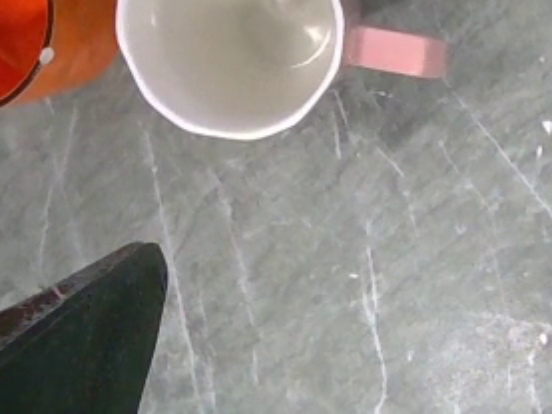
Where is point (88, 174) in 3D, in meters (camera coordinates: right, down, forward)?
(-0.098, -0.018, 0.432)

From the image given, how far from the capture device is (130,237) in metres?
0.435

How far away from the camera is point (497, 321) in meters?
0.400

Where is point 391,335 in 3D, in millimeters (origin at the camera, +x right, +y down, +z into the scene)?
(62, 68, 415)

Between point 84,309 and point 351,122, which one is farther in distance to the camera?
point 351,122

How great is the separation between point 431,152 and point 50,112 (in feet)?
0.661

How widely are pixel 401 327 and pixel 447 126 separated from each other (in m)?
0.110

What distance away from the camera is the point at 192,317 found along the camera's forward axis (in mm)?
438

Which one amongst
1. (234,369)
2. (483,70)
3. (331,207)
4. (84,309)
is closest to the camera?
(84,309)

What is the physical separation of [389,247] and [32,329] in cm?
31.4

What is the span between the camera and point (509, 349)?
0.403 meters

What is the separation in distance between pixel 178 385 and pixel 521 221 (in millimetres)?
209

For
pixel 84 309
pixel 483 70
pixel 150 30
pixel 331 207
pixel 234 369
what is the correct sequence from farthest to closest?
pixel 234 369
pixel 331 207
pixel 483 70
pixel 150 30
pixel 84 309

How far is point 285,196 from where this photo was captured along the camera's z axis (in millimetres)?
410

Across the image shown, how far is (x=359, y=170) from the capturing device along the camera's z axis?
1.305 feet

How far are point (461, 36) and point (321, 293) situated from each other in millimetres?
152

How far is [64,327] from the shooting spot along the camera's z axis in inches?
4.34

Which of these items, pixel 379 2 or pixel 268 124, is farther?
pixel 379 2

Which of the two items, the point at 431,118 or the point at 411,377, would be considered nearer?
the point at 431,118

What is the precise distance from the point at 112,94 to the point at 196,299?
11.8 cm

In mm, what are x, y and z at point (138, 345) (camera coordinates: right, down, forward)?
(-24, 24, 144)

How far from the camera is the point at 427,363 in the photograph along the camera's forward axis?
1.359 ft

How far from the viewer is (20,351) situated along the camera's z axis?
0.319 ft
